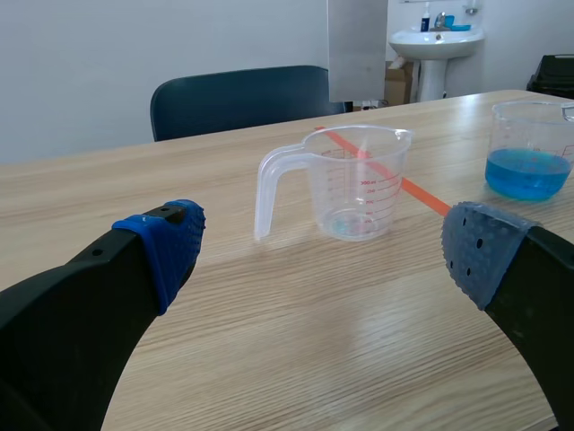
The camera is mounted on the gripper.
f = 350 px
deeper object, pixel (468, 42) vs the table at pixel (270, 360): Pixel (468, 42)
measured depth of pixel (306, 408): 0.20 m
camera depth of pixel (45, 74): 0.93 m
